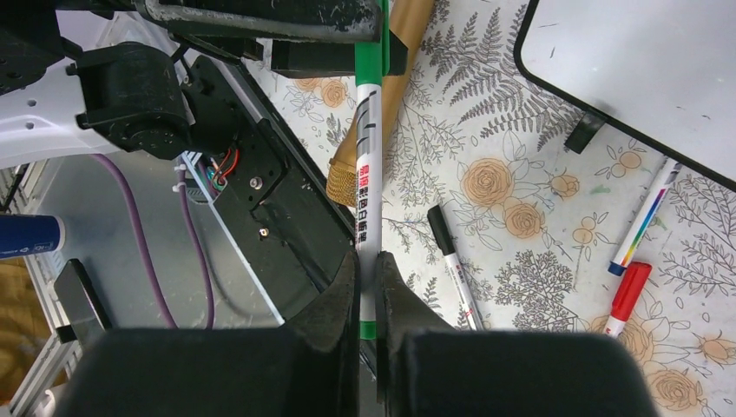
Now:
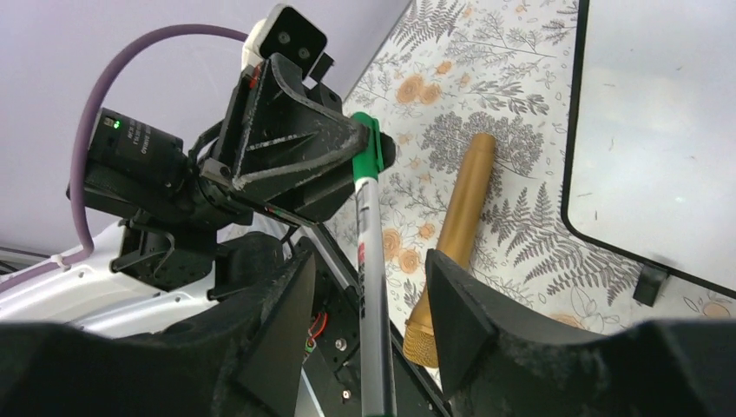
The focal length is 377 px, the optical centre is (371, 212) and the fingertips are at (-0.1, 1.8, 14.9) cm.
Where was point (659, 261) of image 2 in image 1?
[600, 109]
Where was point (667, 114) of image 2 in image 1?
out of view
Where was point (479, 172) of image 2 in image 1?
out of view
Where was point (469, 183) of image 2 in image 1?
[413, 1]
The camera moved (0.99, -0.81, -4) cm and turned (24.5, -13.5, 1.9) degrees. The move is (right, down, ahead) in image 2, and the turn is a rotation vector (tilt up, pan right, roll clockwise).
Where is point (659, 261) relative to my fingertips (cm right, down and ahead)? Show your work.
In image 1: (600, 109)
Lens distortion: small
With the camera's turn undone = (600, 109) rotated by (-24.5, 13.5, -1.9) degrees = (733, 260)
Shift in x = 733 − 659 = 74 px
Pixels from centre = 733 − 371 = 362 px
Depth = (focal length × move right − pixels from centre × move ahead) ÷ shift = (377 × 0.99 − 362 × (-4)) ÷ 74 = (373.23 − (-1448)) ÷ 74 = 1821.23 ÷ 74 = 24.6 cm
Right of the camera ≈ 19.1 cm
Down from the camera ≈ 3.3 cm
Offset = (right, down, depth) − fingertips = (19.1, 3.3, 24.6) − (-0.1, 1.8, 14.9) = (19.2, 1.5, 9.7) cm
Between the fingers? no
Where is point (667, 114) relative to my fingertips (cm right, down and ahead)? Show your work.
In image 1: out of view, so can't triangulate
Depth by eye ≈ 20.9 cm
Right of the camera ≈ 16.7 cm
Down from the camera ≈ -5.5 cm
Offset = (right, down, depth) − fingertips = (16.7, -5.5, 20.9) − (-0.1, 1.8, 14.9) = (16.8, -7.3, 6.0) cm
Between the fingers? no
